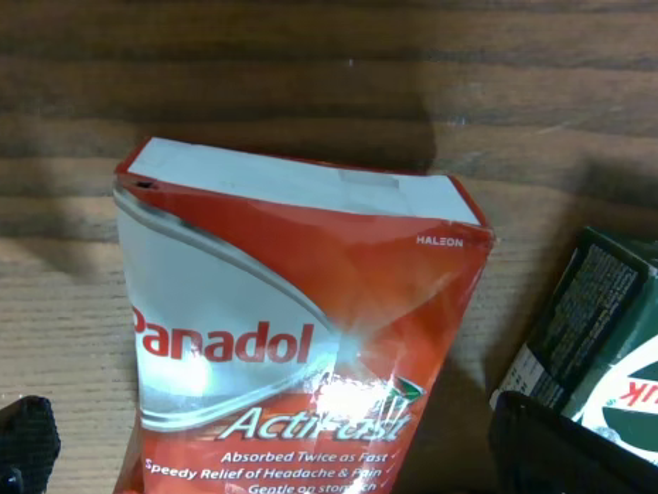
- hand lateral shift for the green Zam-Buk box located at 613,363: Right 84 mm
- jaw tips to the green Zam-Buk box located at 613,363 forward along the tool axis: 15 mm
